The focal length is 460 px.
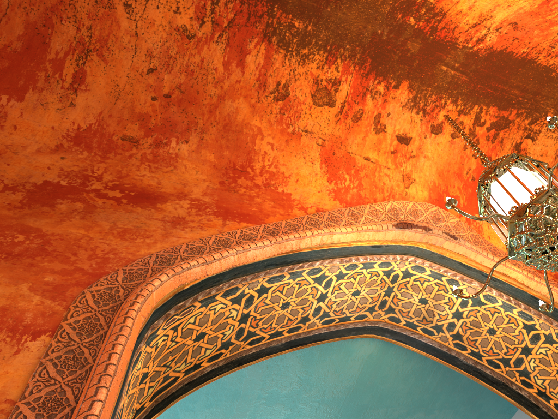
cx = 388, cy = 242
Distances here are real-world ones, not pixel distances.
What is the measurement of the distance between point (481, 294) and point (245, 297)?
80.3 inches

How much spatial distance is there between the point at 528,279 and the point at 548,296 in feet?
0.72

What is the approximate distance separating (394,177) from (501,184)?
1.57 metres

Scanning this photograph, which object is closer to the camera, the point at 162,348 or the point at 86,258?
the point at 86,258

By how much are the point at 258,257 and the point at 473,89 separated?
2.49 meters

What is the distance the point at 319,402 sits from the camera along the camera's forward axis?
4.92m

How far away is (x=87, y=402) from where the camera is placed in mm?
1677

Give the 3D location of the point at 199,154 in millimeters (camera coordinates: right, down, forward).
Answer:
(-1425, -651, 3432)

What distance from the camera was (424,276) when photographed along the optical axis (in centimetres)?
413

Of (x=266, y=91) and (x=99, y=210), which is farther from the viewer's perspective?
(x=266, y=91)

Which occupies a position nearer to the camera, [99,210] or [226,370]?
[99,210]

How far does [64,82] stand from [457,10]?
285 cm

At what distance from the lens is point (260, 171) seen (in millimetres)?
3584

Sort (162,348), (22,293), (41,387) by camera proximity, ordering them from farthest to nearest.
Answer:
1. (162,348)
2. (22,293)
3. (41,387)

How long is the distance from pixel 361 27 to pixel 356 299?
222 cm

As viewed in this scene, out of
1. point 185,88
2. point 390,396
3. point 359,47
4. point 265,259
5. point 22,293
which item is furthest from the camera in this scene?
point 390,396

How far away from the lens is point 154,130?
11.0 ft

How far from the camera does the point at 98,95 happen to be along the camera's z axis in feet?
10.8

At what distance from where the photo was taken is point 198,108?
3541 mm

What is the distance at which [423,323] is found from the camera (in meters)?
4.36

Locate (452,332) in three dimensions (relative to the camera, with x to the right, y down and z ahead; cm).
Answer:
(59, 84, 434)

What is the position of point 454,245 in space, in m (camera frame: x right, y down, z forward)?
(0.54, 0.03, 3.98)

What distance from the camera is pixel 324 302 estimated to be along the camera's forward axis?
380 centimetres
